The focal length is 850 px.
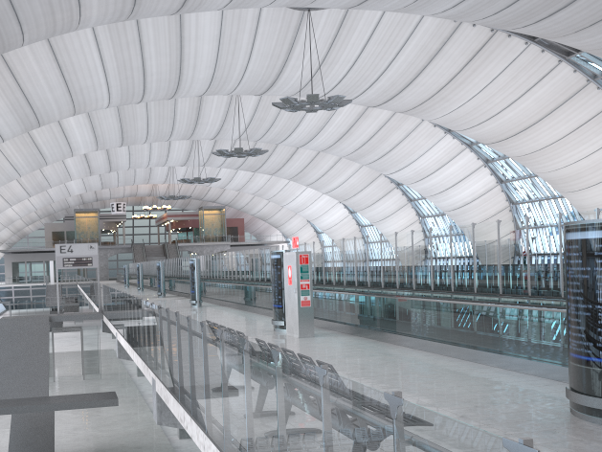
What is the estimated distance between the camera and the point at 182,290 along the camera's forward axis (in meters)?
45.0

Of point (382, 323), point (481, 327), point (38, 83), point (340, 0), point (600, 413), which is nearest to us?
point (600, 413)

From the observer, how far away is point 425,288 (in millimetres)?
18255

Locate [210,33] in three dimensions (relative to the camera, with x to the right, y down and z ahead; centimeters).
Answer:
(-463, -974, 4366)

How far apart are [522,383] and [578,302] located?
8.72 ft

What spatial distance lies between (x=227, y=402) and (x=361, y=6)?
3111cm

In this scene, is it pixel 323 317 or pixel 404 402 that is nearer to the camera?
pixel 404 402

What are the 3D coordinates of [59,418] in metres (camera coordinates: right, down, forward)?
(-10.80, 8.59, 37.51)

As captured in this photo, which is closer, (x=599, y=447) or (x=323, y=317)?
(x=599, y=447)

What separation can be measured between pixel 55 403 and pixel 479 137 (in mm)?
38895

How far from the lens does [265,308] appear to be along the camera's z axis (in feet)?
85.4

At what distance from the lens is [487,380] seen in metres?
10.7

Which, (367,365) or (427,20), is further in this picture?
(427,20)

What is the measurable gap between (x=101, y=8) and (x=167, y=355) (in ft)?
71.9

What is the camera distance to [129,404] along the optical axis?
40.6m

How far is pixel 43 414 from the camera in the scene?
29.2 m

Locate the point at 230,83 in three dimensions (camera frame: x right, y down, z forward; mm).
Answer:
(-4076, -8146, 49195)

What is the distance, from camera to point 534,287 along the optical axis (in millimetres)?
14014

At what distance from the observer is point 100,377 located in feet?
166

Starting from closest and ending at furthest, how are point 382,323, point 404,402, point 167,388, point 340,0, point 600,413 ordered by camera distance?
point 404,402, point 600,413, point 167,388, point 382,323, point 340,0

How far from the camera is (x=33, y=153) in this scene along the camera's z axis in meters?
61.9

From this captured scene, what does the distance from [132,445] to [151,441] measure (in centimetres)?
84

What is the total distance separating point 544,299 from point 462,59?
120ft
